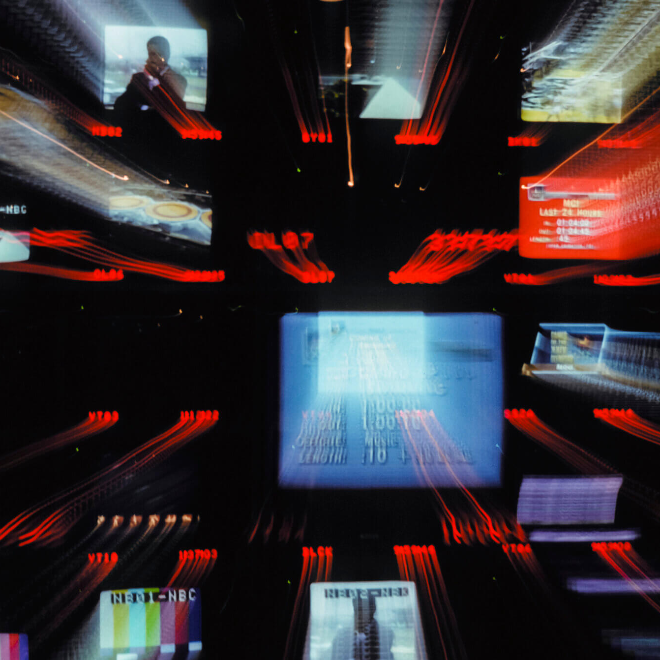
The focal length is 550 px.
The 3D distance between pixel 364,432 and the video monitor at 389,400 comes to 8.1 centimeters.
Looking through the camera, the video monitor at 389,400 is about 105.2 centimeters away.
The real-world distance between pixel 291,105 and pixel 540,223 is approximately 52.2 centimeters.
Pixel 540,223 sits 106.6 centimeters from the camera.
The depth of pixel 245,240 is 104.1 centimeters.
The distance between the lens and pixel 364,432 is 106.3 centimeters.
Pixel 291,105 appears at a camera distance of 103.6 centimeters.
